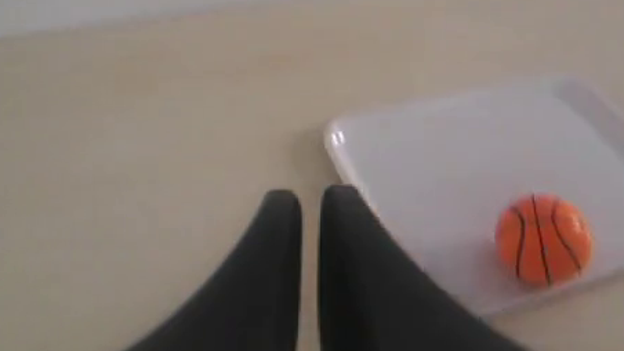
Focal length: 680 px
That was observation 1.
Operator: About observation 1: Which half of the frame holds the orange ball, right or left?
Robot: right
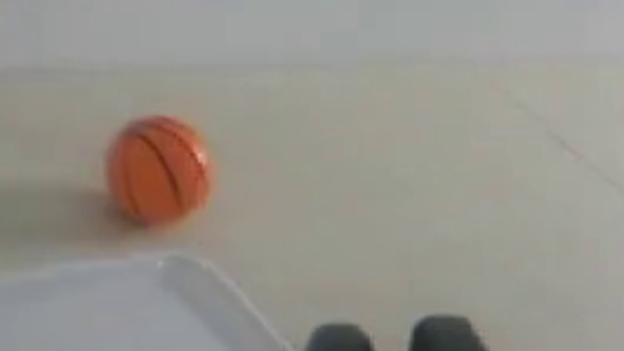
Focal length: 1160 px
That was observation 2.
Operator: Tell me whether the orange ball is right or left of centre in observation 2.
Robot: left
